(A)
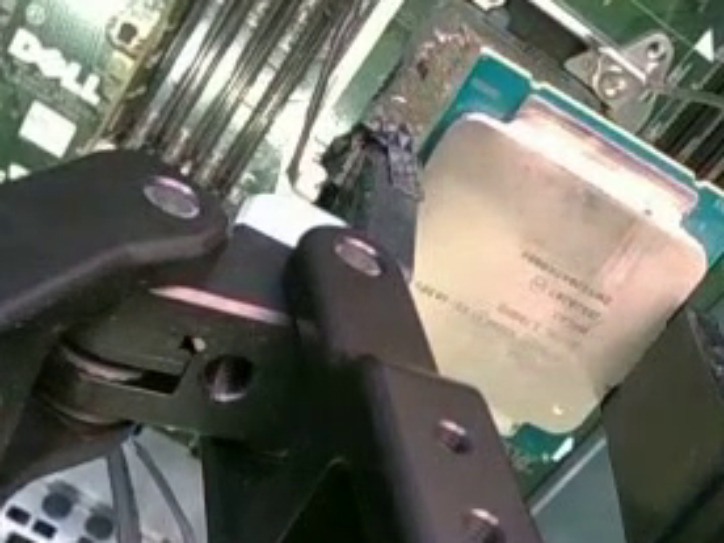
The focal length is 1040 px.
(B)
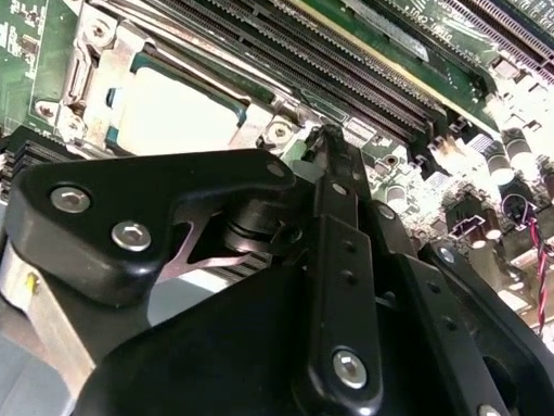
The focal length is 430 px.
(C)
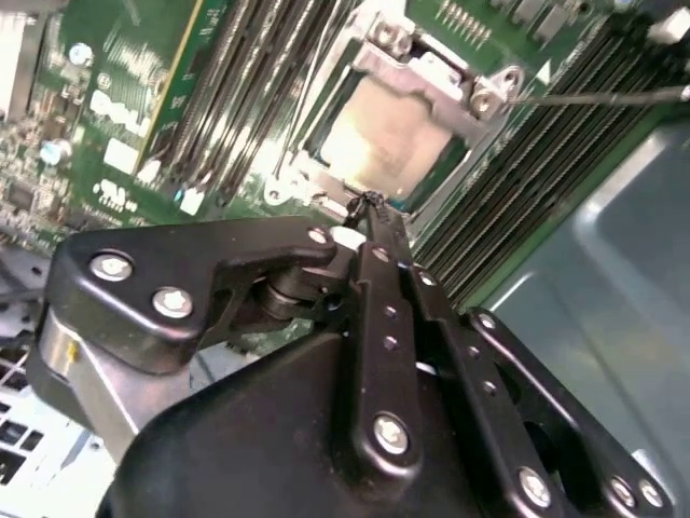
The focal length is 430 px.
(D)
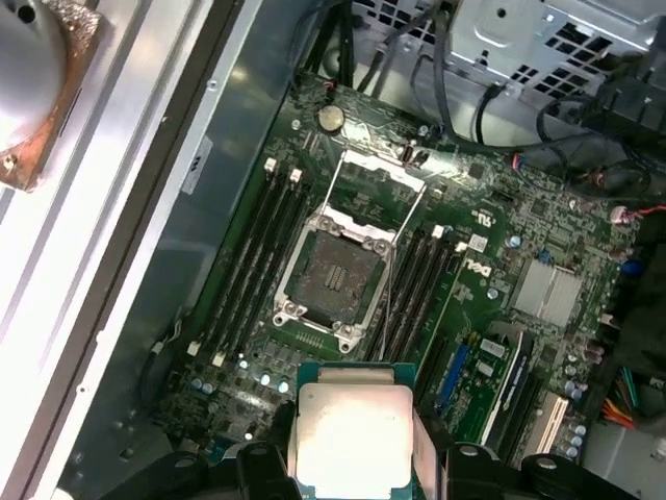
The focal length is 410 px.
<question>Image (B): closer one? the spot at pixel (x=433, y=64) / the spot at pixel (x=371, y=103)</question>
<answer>the spot at pixel (x=433, y=64)</answer>
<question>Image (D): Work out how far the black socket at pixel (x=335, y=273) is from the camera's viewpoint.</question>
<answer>32.1 cm</answer>
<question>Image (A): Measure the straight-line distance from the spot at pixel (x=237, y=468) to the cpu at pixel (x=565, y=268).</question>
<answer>6.1 cm</answer>
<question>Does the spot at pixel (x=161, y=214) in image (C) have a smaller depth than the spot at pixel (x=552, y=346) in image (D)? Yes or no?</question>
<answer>yes</answer>
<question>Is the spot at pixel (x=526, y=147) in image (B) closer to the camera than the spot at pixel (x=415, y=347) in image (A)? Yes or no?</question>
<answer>no</answer>
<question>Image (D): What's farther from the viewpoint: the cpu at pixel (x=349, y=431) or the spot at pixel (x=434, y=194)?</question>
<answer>the spot at pixel (x=434, y=194)</answer>
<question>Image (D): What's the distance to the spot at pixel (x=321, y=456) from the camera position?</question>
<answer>15.2 cm</answer>
